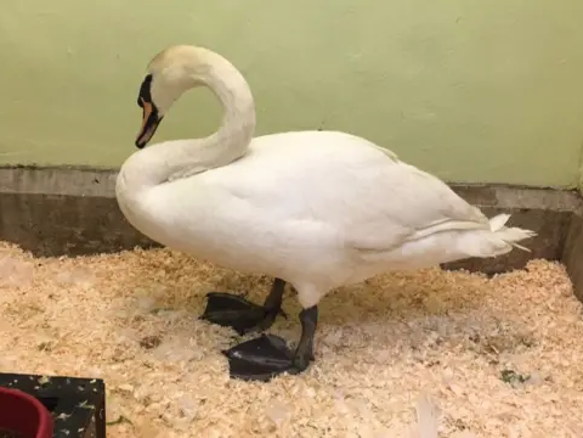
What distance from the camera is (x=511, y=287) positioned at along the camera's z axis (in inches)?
85.0

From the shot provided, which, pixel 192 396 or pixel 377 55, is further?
pixel 377 55

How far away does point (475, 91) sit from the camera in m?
2.12

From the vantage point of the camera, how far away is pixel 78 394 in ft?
4.00

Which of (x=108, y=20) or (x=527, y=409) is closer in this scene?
(x=527, y=409)

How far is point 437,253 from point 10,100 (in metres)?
1.26

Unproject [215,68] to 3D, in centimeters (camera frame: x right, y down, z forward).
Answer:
(-16, -32, 160)

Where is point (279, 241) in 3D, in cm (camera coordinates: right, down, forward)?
(-2, 5, 154)

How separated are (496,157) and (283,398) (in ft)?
3.32

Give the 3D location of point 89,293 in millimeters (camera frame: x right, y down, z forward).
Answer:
(-539, 199, 1994)

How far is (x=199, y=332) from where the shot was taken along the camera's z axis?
1848 mm

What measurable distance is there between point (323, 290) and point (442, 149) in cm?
71

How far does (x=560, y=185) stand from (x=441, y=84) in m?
0.49

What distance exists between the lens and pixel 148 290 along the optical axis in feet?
6.65

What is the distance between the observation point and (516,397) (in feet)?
5.55

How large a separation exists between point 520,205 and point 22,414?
1564mm

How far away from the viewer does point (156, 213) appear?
5.15 feet

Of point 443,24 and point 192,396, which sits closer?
point 192,396

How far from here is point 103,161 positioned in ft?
7.15

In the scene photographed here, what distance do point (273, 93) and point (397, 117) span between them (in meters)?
0.36

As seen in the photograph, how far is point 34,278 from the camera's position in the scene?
81.5 inches
